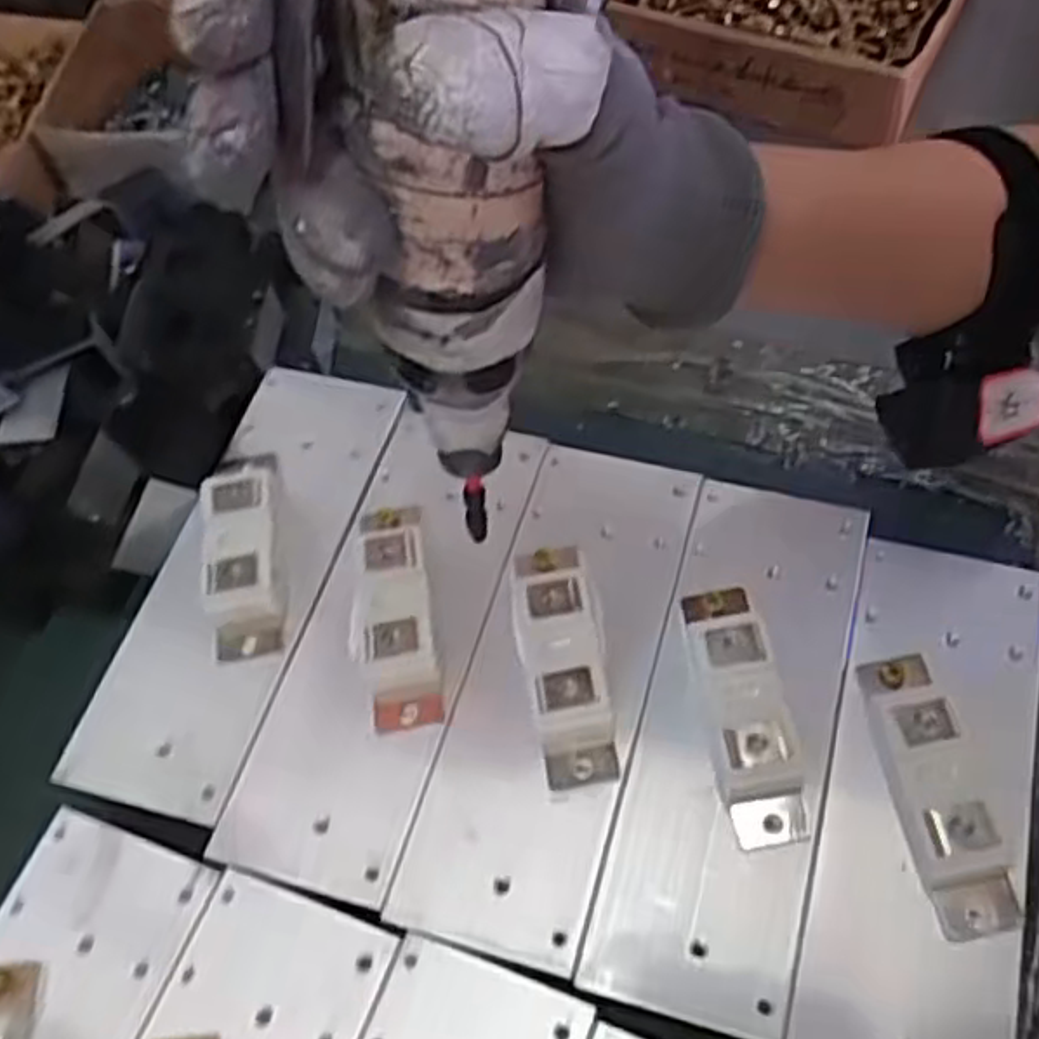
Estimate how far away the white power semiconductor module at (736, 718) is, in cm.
35.5
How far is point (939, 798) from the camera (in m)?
0.329
